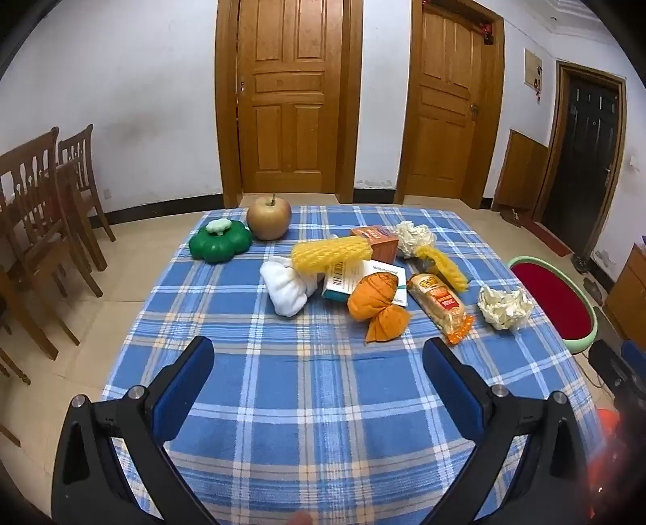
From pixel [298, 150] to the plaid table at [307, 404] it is 191.6 cm.
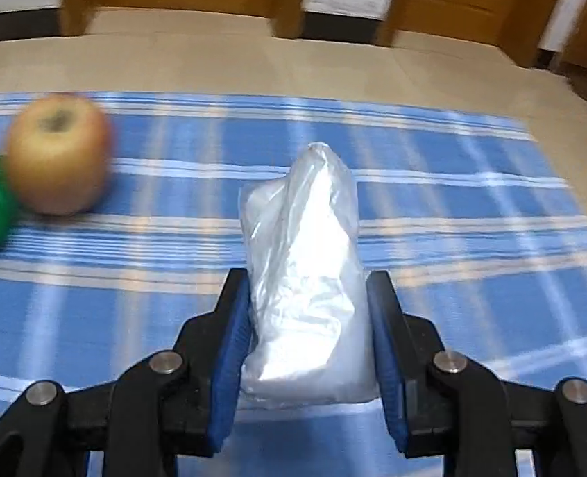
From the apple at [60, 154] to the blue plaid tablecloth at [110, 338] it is 9.4 cm.
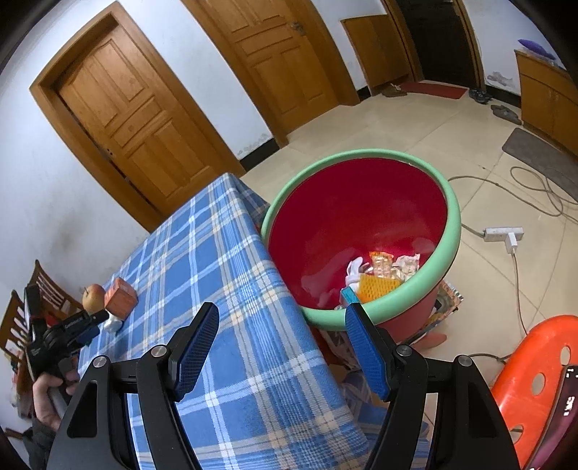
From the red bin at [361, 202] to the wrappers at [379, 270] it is 14.9 cm.
